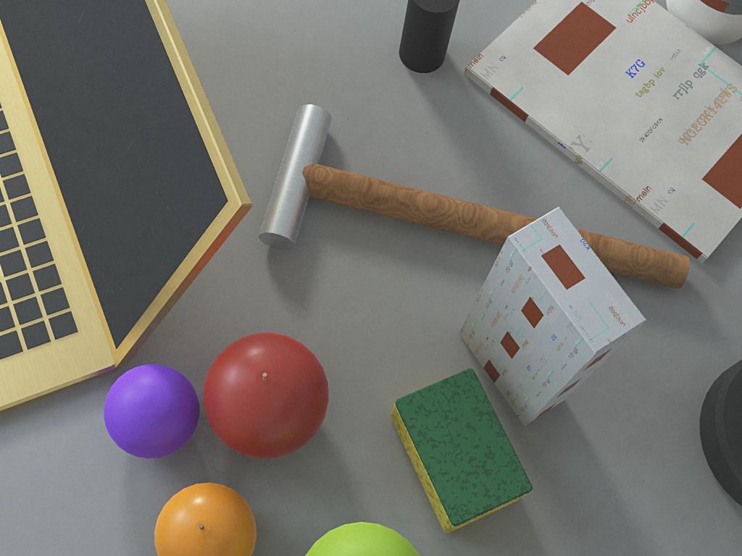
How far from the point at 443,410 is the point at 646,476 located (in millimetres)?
156

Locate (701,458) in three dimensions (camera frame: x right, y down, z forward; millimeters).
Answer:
(231, 127, 682)

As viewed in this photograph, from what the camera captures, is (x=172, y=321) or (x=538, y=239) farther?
(x=172, y=321)

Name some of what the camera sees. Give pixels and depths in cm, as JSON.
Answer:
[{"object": "ball", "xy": [151, 411], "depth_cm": 60.4}, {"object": "hammer", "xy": [422, 208], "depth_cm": 71.1}]

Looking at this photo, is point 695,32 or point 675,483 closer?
point 675,483

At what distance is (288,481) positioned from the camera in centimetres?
65.4

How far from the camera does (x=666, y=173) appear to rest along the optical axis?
75.4 centimetres

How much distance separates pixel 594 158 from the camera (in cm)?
75.4

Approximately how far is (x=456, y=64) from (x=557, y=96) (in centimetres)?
8.6

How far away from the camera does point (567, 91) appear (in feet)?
2.543

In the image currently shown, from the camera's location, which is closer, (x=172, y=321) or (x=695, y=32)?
(x=172, y=321)

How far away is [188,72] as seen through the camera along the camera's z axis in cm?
54.7

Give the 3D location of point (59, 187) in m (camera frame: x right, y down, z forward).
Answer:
(-0.224, -0.065, 0.699)

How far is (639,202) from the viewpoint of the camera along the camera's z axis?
743 mm

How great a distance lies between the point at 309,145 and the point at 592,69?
0.243m

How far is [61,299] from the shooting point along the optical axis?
67.5 cm

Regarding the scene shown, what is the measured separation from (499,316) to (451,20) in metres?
0.246

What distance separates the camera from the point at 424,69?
2.551ft
